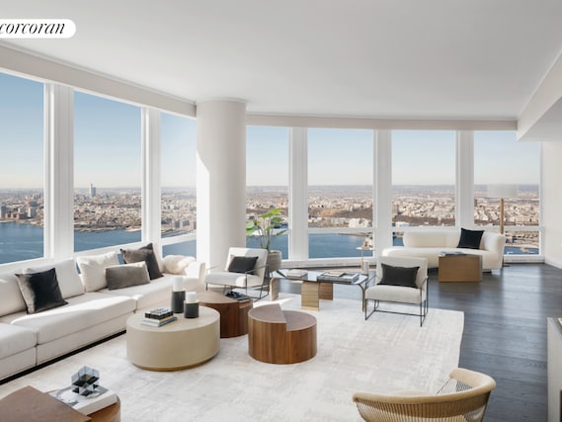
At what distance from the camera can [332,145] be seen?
9.91m

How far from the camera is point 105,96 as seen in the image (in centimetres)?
636

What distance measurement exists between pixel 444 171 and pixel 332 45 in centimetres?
616

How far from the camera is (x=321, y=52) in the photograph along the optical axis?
5258 mm

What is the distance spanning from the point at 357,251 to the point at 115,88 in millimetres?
6045

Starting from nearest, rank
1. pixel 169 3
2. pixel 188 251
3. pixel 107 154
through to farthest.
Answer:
pixel 169 3, pixel 107 154, pixel 188 251

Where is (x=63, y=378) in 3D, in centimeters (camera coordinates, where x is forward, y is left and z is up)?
(403, 194, -149)

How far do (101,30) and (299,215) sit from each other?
5962 mm

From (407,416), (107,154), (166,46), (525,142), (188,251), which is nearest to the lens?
(407,416)

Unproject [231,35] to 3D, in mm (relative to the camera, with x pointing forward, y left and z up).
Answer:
(4660, 510, 1816)

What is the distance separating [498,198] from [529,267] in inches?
63.3

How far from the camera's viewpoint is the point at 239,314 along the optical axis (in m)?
5.20

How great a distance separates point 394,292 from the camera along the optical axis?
566 centimetres

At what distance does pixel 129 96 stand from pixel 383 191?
5.75m

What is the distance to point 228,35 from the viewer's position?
4661 mm

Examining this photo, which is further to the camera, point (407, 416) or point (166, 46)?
point (166, 46)

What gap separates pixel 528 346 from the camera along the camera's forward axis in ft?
15.7

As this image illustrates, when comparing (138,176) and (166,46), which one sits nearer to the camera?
(166,46)

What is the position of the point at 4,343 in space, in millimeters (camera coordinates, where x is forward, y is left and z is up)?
(3874, 2365, -1132)

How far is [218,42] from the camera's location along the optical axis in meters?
4.91

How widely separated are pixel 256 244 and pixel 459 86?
512cm

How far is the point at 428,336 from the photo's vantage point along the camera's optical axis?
515cm

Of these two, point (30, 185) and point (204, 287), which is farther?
point (204, 287)
